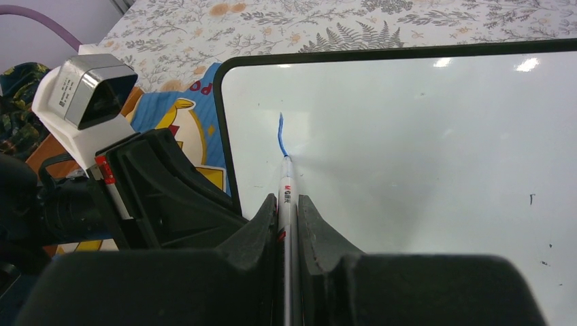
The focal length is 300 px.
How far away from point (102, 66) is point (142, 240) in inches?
4.67

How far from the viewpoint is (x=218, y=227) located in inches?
8.44

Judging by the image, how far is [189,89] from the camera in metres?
0.429

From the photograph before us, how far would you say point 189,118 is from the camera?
40.2 centimetres

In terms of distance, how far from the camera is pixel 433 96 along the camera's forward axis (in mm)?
154

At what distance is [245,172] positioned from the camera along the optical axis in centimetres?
20.9

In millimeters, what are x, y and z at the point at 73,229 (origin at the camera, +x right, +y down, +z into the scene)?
(-155, 45, 207)

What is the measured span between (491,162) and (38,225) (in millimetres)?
299

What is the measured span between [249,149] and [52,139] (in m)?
0.370

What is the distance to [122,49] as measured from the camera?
56.5 cm

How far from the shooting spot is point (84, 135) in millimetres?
186

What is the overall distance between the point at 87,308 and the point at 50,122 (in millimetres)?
194

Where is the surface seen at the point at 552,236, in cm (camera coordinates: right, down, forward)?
(15.3, 4.1, 17.1)

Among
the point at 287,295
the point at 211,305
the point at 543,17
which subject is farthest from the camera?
the point at 543,17

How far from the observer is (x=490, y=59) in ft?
0.460

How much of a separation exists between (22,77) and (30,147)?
15.4cm

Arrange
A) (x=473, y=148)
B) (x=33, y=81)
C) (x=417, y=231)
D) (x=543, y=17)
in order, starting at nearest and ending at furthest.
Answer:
(x=473, y=148) < (x=417, y=231) < (x=543, y=17) < (x=33, y=81)

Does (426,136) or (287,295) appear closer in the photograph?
(287,295)

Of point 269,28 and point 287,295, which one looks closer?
point 287,295

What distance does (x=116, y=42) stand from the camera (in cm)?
58.1

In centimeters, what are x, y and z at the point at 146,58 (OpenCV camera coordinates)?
(-26.5, -19.9, 53.4)

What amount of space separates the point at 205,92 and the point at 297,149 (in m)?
0.278

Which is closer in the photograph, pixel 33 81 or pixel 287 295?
pixel 287 295
